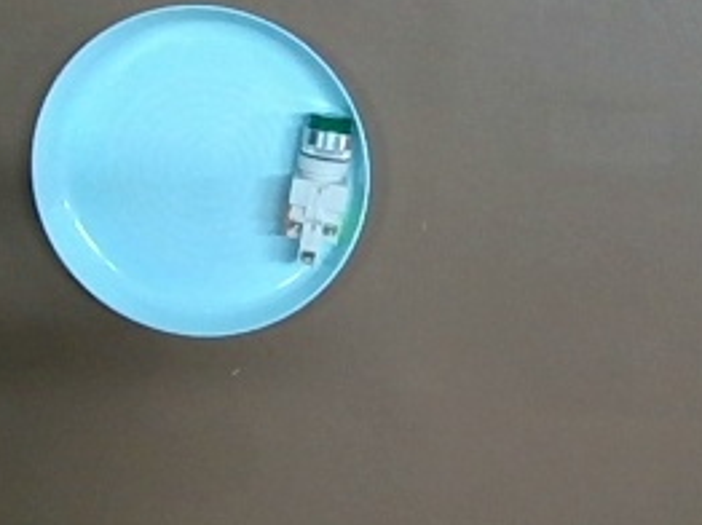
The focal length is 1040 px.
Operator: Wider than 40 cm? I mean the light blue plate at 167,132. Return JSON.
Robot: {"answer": false}
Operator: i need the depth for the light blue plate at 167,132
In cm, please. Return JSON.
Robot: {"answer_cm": 57.9}
